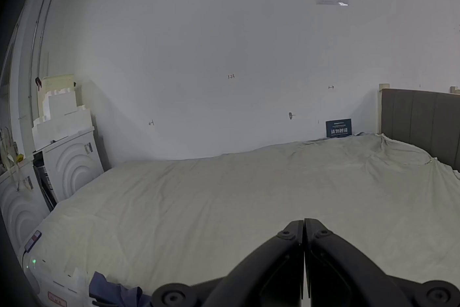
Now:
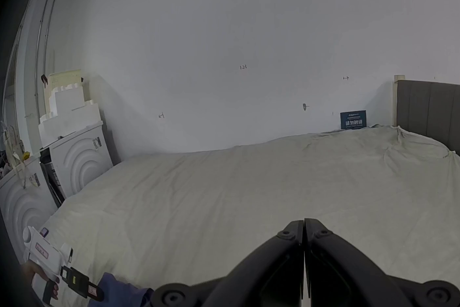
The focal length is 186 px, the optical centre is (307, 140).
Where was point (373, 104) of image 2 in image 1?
[359, 112]
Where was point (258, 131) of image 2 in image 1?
[245, 139]
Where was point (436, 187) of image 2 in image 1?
[416, 193]
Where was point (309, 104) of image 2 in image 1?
[295, 112]
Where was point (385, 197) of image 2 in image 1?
[365, 203]
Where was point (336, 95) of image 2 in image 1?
[322, 104]
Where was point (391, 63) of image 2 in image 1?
[376, 72]
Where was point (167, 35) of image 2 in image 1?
[158, 43]
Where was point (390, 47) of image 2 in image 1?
[375, 56]
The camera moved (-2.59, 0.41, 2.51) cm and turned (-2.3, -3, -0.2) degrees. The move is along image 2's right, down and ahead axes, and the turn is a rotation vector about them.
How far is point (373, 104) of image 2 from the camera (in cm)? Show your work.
Match in image 1: (359, 112)
Lens distortion: small
Corrected for the turn = (359, 112) rotated by (2.3, 3, 0.2) degrees = (370, 104)
Disparity in x = 370 - 373 = -3 px, too small to triangulate
Depth by eye ~ 116.1 cm
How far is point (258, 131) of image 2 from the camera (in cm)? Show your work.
Match in image 1: (245, 139)
Lens distortion: small
Corrected for the turn = (245, 139) rotated by (2.3, 3, 0.2) degrees = (256, 131)
Disparity in x = 256 - 258 = -2 px, too small to triangulate
Depth by eye ~ 111.9 cm
